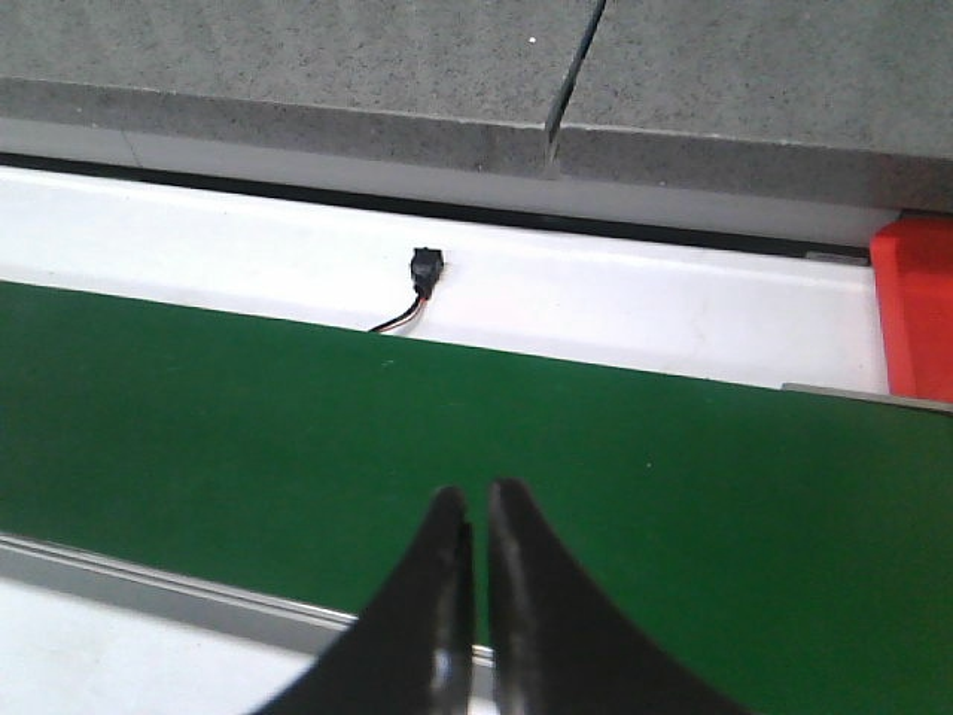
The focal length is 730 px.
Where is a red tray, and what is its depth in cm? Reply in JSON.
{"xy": [912, 252], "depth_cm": 46.8}
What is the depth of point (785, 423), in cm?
33.7
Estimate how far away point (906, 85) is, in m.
0.460
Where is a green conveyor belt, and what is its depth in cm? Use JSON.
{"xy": [769, 528], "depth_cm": 30.6}
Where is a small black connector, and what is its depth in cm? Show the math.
Position in the image: (428, 261)
Edge pixels: (418, 293), (431, 249)
Size in the image = √((431 - 418)² + (293 - 249)²) = 46 px
Actual size ≈ 3.4 cm
Distance from the camera = focal length × actual size / size in the image = 730 × 3.4 / 46 = 54.0 cm
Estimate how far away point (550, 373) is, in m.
0.367
